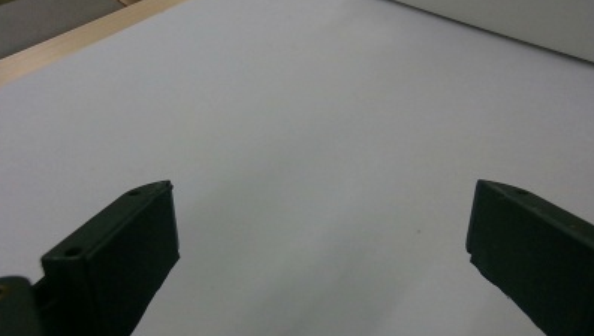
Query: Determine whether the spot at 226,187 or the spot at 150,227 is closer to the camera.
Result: the spot at 150,227
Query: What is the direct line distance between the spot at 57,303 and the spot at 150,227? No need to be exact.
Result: About 1 inch apart.
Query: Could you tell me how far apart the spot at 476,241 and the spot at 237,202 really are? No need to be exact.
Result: Looks like 6 inches.
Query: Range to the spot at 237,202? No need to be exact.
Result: The depth is 8 inches.
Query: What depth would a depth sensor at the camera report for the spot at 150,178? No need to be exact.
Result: The depth is 9 inches.
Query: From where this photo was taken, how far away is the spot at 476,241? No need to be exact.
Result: 4 inches from the camera.
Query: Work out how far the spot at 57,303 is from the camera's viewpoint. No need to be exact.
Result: About 2 inches from the camera.
